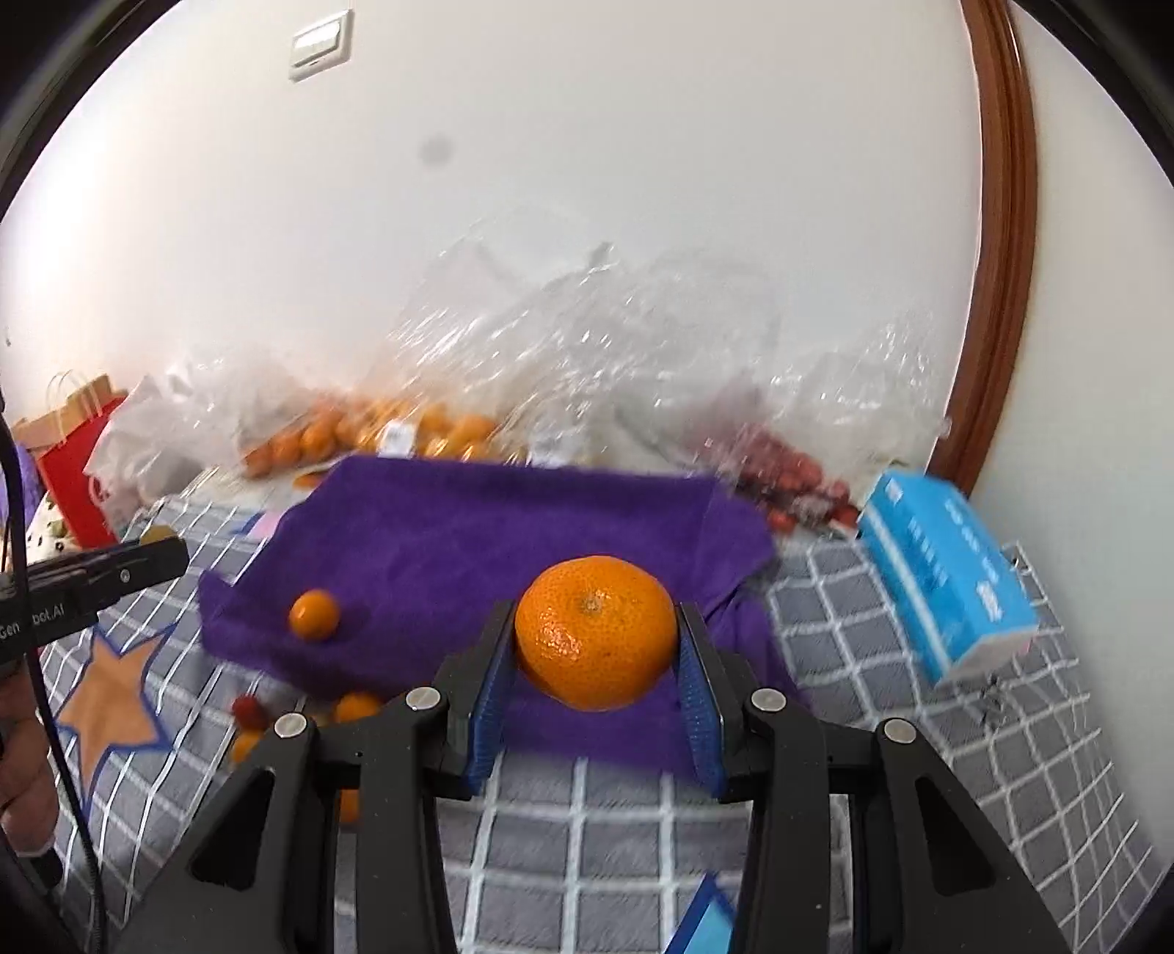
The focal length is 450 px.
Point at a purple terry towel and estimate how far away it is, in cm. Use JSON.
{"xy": [417, 548], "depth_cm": 32.1}
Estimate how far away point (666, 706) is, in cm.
21.9
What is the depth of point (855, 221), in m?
0.347
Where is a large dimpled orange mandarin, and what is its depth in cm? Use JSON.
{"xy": [596, 621], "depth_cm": 9.9}
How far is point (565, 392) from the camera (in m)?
0.363
